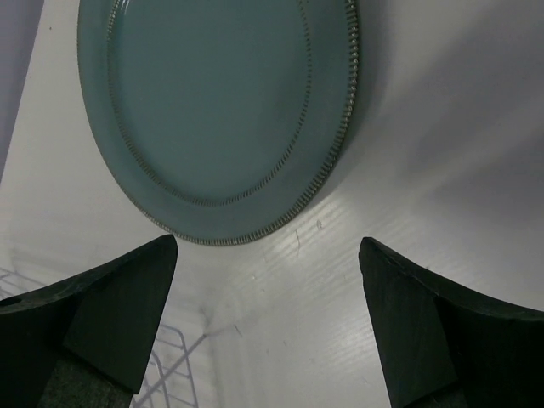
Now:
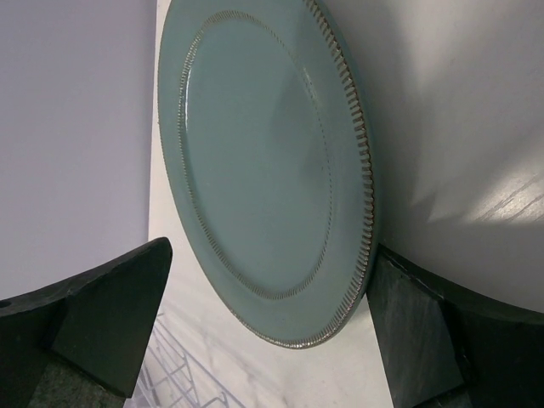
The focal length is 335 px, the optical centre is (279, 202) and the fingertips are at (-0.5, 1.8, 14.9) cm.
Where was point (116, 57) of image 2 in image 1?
out of view
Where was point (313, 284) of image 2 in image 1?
[273, 181]
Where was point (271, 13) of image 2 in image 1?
out of view
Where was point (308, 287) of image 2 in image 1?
[267, 185]
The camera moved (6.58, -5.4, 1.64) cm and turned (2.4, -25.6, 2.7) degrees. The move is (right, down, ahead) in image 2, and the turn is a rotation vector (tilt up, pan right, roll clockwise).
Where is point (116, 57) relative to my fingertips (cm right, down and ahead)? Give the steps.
Same point in image 1: out of view, so can't triangulate
Estimated depth: about 28.9 cm
Right of the camera: about -14.3 cm
Down from the camera: about -12.7 cm
Offset = (right, down, depth) - fingertips = (-14.3, -12.7, 28.9) - (-0.5, 1.8, 14.9) = (-13.8, -14.5, 14.0) cm
Would the fingertips close on that exact spot? no
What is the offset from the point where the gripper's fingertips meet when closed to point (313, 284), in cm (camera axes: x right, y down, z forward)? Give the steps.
Same point in image 1: (273, 181)
Lens distortion: small
Corrected for the turn = (273, 181) rotated by (-2.4, 25.6, -2.7) degrees = (431, 190)
Shift in x = 431 - 313 = 118 px
Pixels from centre = 431 - 279 = 152 px
Depth = (focal length * move right - pixels from centre * move ahead) / shift = (335 * 6.58 - 152 * 1.64) / 118 = (2204.3 - 249.28) / 118 = 1955.02 / 118 = 16.6 cm
Right of the camera = (x - centre x) * depth / focal length = (313 - 279) * 16.6 / 335 = 1.7 cm
Down from the camera = (y - centre y) * depth / focal length = (284 - 202) * 16.6 / 335 = 4.1 cm
Offset = (right, down, depth) - fingertips = (1.7, 4.1, 16.6) - (-0.5, 1.8, 14.9) = (2.2, 2.3, 1.7) cm
Would the fingertips close on that exact spot? no
